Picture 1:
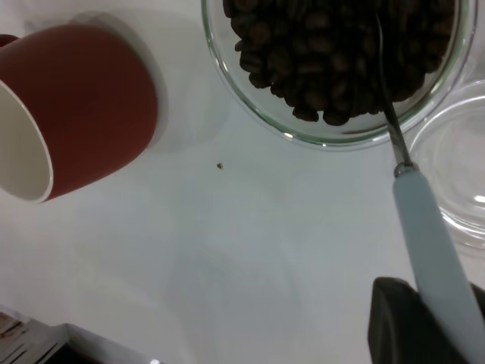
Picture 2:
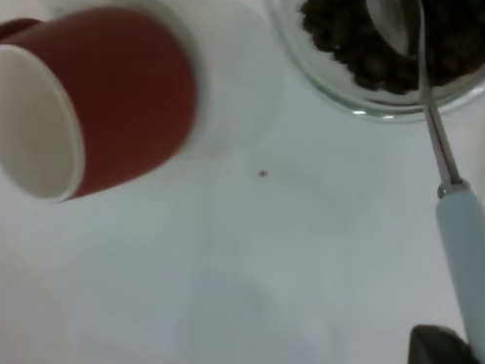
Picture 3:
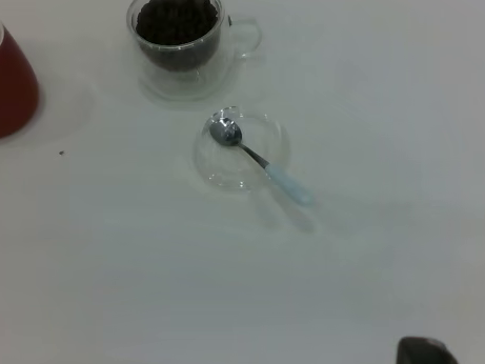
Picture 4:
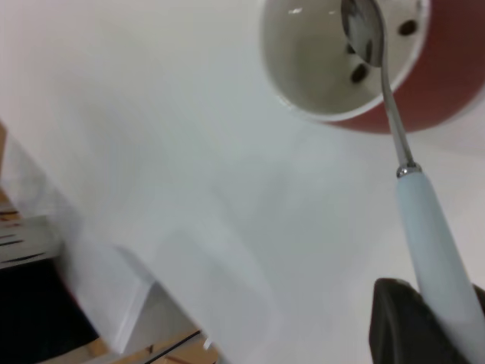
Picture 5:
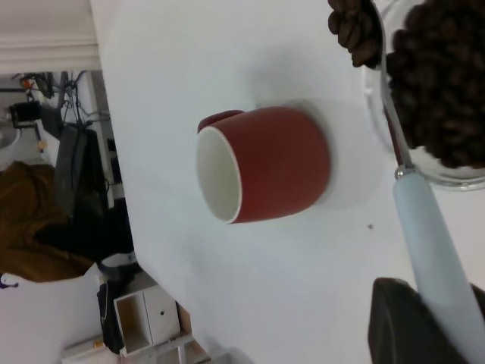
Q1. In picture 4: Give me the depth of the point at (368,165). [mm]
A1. Roughly 281 mm from the viewpoint.

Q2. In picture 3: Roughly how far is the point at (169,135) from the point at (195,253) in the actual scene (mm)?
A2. Looks like 124 mm.

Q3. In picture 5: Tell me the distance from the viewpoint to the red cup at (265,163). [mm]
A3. Looks like 337 mm.

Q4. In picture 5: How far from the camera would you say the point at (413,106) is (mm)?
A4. 207 mm from the camera.

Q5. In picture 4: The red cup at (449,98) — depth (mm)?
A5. 214 mm.

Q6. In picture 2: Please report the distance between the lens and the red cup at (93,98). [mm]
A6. The red cup at (93,98) sits about 273 mm away.

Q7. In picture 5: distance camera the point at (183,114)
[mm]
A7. The point at (183,114) sits about 604 mm away.

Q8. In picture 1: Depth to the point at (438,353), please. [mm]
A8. 86 mm, roughly.

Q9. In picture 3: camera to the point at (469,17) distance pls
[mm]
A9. It's roughly 640 mm from the lens.

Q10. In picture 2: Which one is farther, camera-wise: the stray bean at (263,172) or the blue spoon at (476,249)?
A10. The stray bean, I'd say.

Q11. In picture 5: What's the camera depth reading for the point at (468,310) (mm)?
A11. The point at (468,310) sits about 98 mm away.

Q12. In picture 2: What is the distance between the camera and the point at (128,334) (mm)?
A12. That's 468 mm.

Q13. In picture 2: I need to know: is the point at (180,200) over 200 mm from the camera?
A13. yes

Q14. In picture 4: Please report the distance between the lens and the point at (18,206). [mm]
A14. About 1382 mm.

